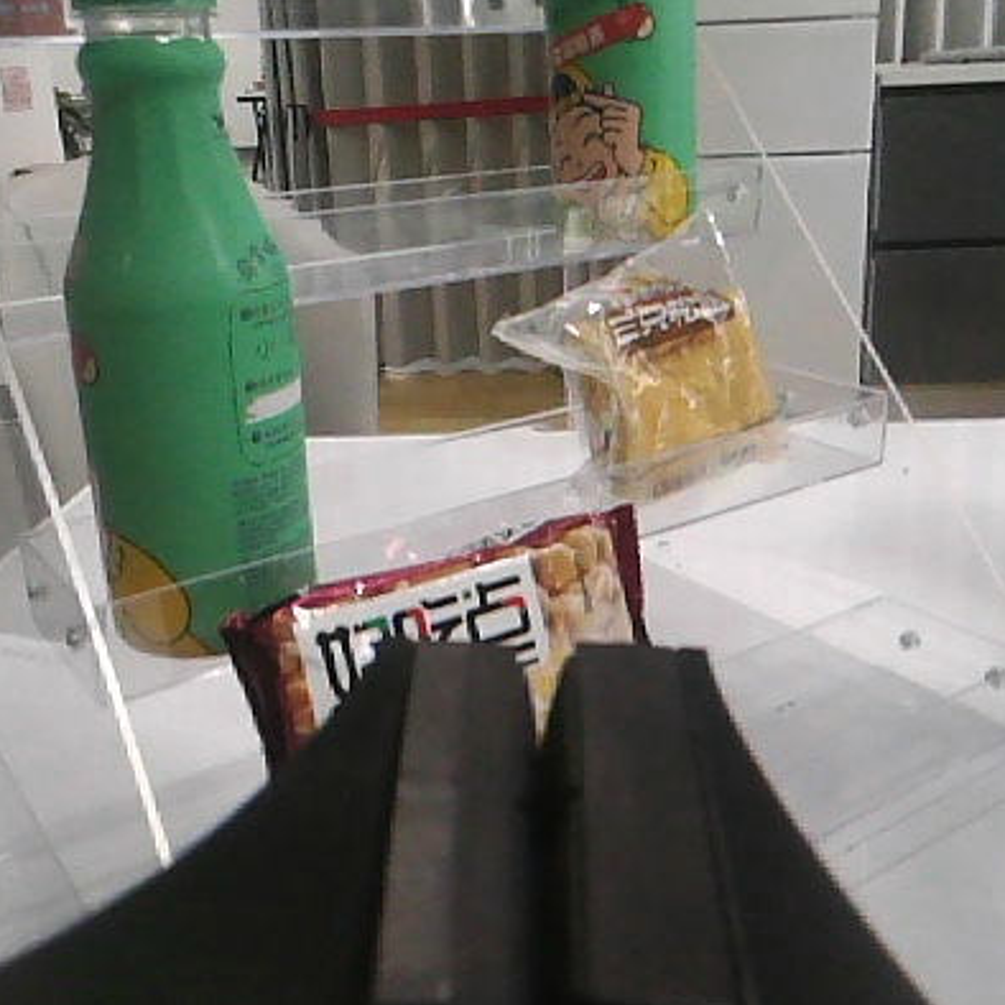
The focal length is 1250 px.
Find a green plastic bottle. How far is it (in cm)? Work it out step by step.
Location: (177, 274)
Edges: (67, 309), (287, 280)
Span in pixels = √((287 − 67)² + (309 − 280)²) = 222 px
Physical span ≈ 6.2 cm
Distance from the camera = focal length × physical span ÷ span in pixels = 1250 × 6.2 ÷ 222 = 34.9 cm
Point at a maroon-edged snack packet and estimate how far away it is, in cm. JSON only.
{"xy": [547, 587], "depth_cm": 39.3}
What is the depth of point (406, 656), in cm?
11.0
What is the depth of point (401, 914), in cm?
7.7
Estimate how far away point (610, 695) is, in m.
0.105
